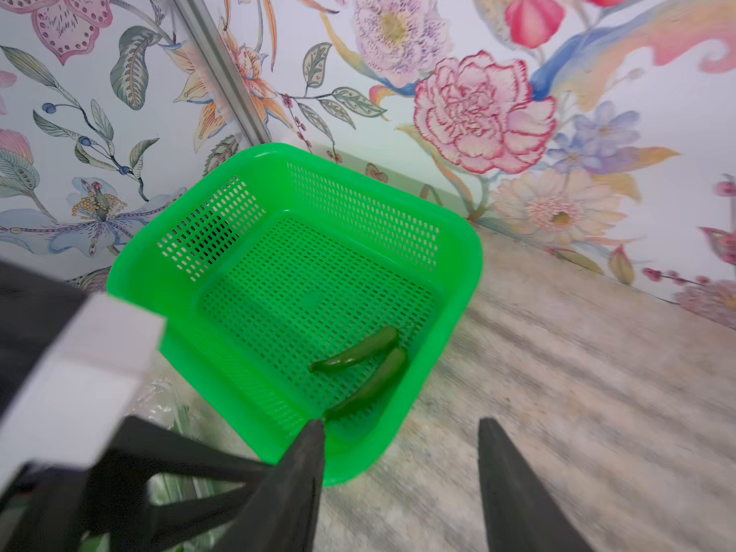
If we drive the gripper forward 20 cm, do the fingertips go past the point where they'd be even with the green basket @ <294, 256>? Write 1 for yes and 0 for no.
0
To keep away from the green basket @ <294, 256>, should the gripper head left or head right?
right
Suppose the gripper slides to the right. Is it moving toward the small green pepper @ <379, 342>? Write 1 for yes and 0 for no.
0
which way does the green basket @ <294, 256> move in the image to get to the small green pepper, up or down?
down
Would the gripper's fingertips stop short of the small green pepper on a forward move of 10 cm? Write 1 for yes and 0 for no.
1
